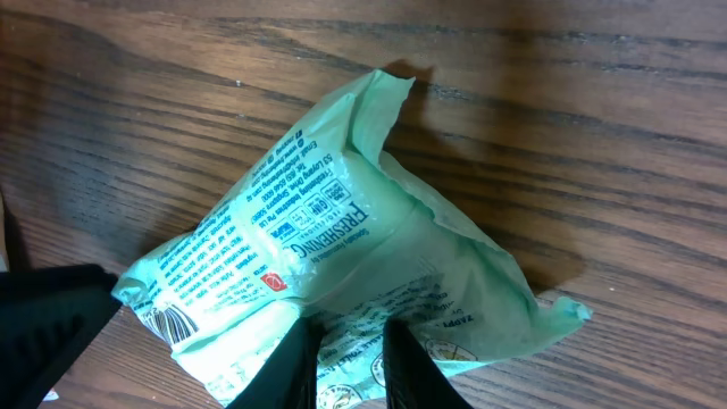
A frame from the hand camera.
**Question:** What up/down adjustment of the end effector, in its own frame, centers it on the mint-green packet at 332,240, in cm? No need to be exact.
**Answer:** 3 centimeters up.

